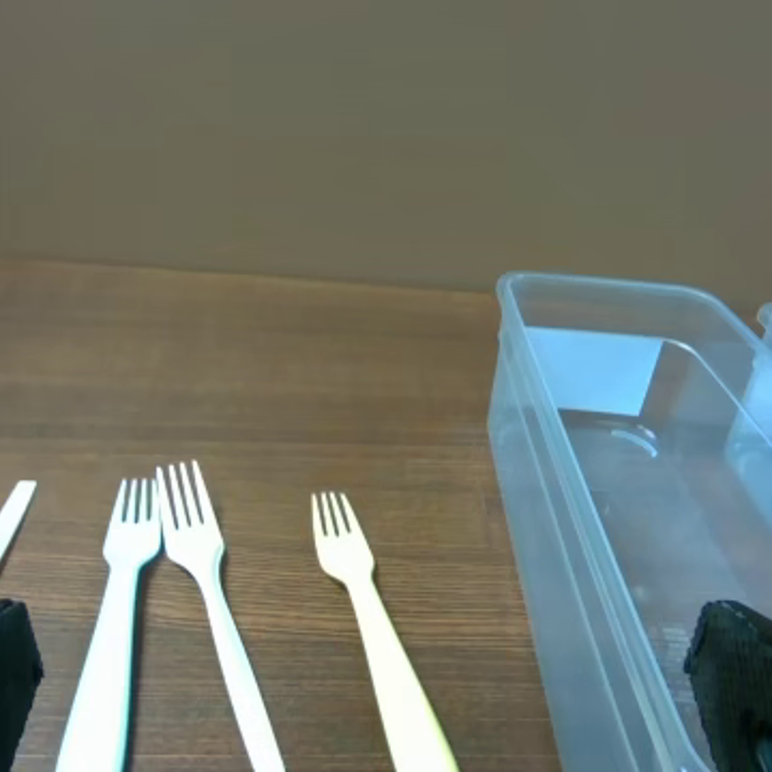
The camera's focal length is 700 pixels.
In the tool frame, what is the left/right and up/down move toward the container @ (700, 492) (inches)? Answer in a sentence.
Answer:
The alignment correction needed for the container @ (700, 492) in the tool frame is 7.6 in right and 6.3 in down.
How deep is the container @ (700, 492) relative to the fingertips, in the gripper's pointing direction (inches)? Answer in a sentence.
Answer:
Projected onto the approach axis, the distance from the fingertips to the container @ (700, 492) comes to 10.5 in.
